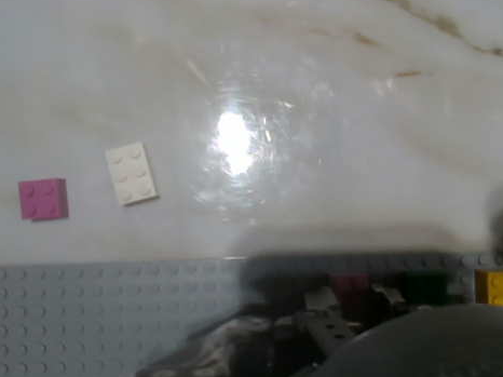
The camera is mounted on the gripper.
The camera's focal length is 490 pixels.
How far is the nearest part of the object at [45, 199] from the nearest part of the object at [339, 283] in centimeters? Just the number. 11
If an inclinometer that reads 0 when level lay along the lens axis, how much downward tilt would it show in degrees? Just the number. 88
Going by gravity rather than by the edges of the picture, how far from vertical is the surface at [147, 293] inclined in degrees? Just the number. 86
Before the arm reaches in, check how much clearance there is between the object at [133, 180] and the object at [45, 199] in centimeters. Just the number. 2
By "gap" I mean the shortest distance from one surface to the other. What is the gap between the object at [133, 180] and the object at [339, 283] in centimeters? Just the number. 8
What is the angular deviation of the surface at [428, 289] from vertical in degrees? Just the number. 84
